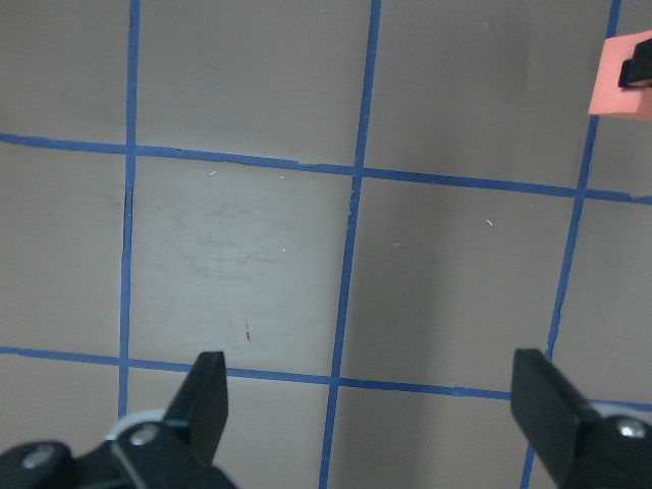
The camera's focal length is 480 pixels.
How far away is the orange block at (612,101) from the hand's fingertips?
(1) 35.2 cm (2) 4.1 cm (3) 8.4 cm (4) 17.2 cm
(1)
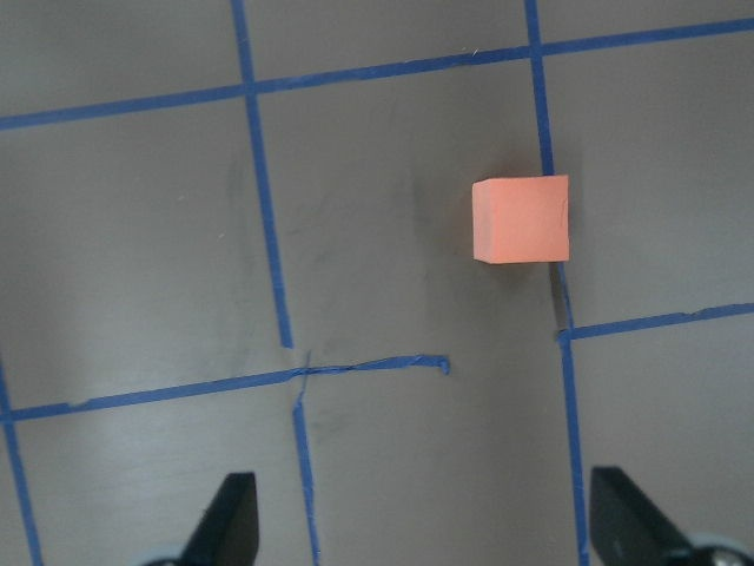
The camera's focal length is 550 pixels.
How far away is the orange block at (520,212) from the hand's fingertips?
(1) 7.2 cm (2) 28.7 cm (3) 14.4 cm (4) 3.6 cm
(2)
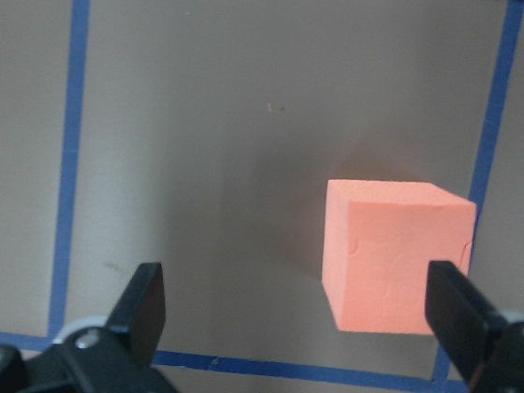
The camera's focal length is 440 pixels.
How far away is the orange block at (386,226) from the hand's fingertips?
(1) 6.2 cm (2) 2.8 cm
(1)
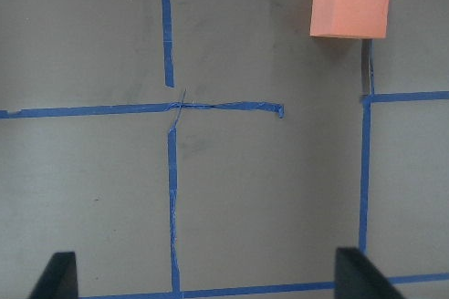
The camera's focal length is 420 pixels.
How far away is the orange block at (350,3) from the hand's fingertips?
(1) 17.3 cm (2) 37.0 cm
(2)
